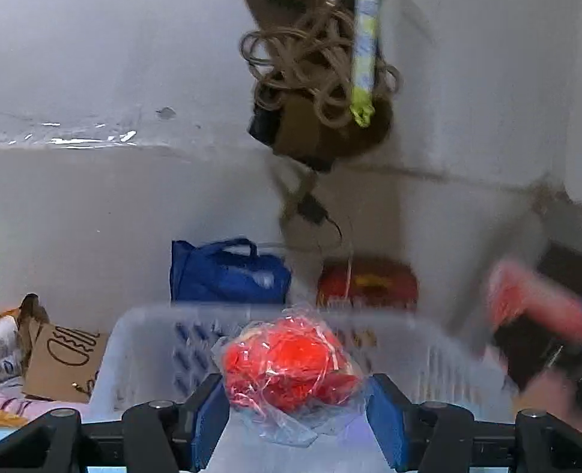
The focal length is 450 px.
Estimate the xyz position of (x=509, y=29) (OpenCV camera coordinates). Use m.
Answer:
(0.624, -0.618, 1.088)

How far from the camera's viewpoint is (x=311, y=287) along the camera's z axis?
1.109 meters

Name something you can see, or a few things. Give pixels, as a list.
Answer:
- clear plastic basket [151,344]

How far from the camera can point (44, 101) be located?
2.758 feet

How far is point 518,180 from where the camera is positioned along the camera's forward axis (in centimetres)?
120.3

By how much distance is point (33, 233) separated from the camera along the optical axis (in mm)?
895

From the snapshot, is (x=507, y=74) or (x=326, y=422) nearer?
(x=326, y=422)

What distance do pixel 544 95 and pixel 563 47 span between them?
200mm

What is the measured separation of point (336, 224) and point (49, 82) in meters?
0.747

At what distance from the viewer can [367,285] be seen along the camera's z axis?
1105mm

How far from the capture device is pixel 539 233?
4.161 ft

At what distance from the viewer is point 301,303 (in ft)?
3.641

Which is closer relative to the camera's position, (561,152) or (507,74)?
(507,74)

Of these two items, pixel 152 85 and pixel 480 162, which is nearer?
pixel 152 85

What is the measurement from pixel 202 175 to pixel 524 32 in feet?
3.319

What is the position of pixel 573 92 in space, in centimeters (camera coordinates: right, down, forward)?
(90.9, -49.4, 119.2)

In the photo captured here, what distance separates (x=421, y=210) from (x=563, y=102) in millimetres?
634

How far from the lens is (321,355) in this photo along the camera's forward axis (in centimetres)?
13.5
